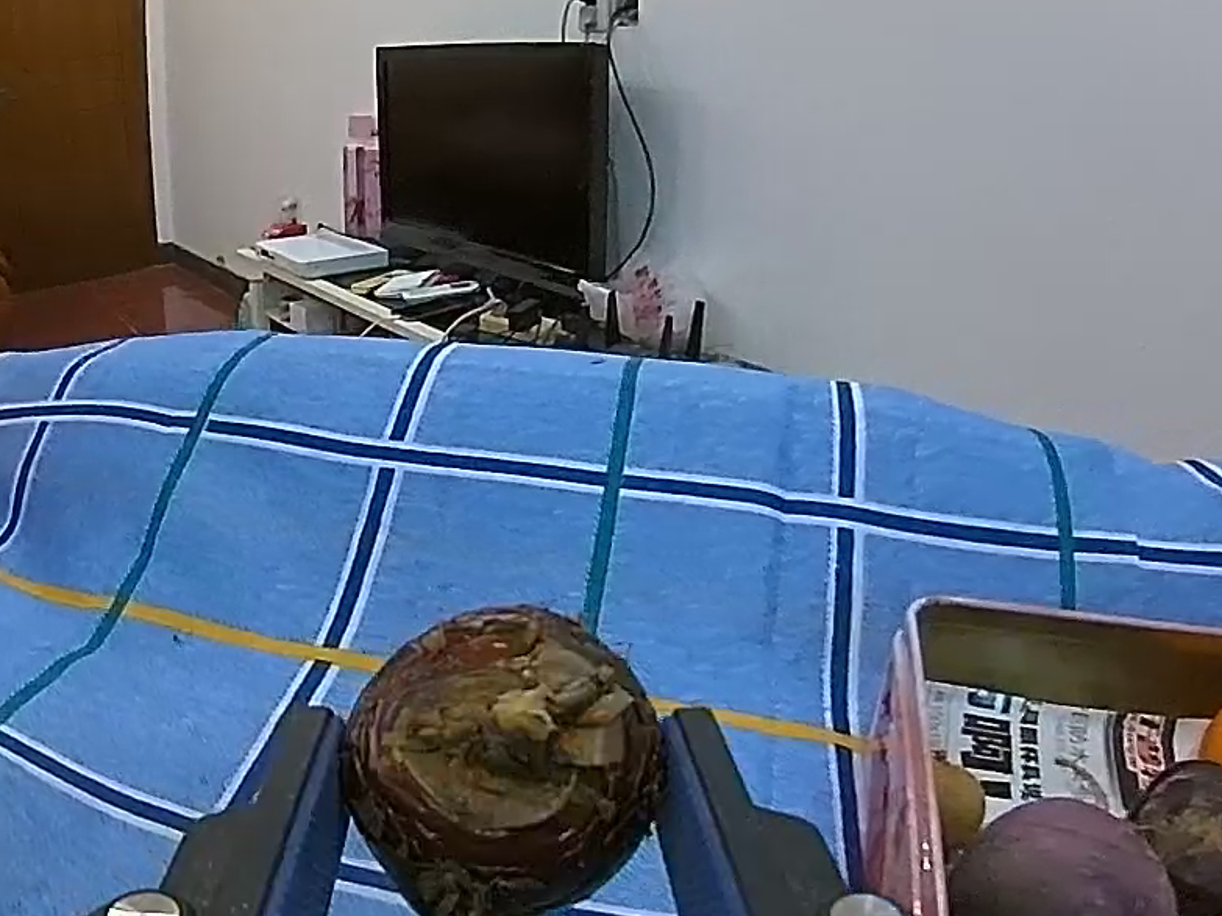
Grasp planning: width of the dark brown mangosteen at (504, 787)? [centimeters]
About 3.8 cm.
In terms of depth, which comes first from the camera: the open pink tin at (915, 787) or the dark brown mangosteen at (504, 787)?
The dark brown mangosteen.
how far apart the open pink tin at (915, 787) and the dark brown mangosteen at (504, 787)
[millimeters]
About 119 mm.
